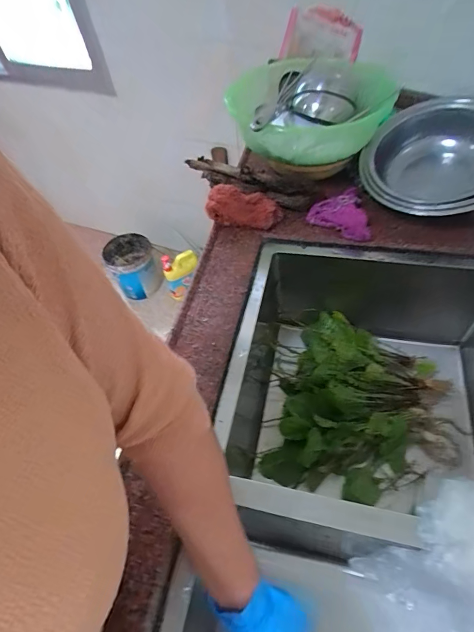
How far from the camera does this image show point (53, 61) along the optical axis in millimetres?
1402

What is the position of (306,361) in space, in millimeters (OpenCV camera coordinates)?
(135, 88, 724)

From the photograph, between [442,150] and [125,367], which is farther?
[442,150]

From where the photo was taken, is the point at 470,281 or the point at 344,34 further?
the point at 344,34

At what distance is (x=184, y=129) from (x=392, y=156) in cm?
93.3

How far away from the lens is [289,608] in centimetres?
37.8

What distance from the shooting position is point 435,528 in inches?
14.59

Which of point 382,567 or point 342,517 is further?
point 382,567

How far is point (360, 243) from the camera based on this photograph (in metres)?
0.633

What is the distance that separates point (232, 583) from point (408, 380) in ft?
1.560

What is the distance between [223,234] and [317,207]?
6.85 inches

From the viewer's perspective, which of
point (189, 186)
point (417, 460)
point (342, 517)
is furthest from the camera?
point (189, 186)

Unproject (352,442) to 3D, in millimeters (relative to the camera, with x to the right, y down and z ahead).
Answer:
(186, 203, 598)

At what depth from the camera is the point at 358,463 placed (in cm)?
61.1

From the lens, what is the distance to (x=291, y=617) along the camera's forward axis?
0.373 meters

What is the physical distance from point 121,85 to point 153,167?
321 mm

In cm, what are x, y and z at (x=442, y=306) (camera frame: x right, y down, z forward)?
(37.1, -1.7, 66.9)

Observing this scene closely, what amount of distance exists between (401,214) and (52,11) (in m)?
1.441

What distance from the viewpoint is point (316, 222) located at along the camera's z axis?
657 mm

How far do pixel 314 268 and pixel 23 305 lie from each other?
1.882 feet

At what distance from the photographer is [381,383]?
65.3 cm

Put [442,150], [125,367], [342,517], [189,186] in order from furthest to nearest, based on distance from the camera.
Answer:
[189,186]
[442,150]
[342,517]
[125,367]

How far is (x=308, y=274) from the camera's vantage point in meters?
0.696
